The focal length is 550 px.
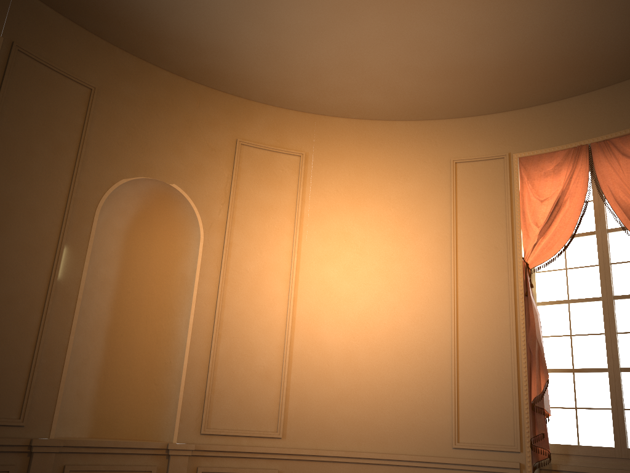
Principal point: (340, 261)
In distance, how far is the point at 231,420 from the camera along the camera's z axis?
4.76m

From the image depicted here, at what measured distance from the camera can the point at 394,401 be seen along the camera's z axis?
500cm

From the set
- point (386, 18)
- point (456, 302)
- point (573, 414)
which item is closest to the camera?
point (386, 18)

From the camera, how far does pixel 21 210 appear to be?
411cm

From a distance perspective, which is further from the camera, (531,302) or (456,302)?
(456,302)

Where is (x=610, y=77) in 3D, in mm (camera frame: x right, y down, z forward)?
(2466, -1675, 4976)

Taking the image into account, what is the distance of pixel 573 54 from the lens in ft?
15.4

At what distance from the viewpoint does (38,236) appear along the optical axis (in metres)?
4.18

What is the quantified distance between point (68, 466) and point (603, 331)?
4.45 metres

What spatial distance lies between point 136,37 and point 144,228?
1.70m

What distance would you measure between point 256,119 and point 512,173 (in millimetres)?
2626

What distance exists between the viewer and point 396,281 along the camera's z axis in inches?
210

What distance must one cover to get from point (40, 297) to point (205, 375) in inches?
57.4

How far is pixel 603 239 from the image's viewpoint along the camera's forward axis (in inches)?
194

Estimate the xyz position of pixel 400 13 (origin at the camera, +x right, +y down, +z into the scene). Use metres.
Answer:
(0.48, -1.98, 4.36)

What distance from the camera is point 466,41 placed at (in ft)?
15.2

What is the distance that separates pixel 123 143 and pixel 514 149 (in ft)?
12.1

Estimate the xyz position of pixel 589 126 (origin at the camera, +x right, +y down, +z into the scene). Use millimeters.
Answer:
(2333, -1262, 5102)

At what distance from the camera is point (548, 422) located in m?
4.61

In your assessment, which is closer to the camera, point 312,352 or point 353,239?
point 312,352

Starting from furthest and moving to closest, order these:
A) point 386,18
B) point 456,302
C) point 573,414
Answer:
point 456,302, point 573,414, point 386,18

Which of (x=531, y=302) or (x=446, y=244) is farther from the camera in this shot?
(x=446, y=244)

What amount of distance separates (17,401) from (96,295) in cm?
113
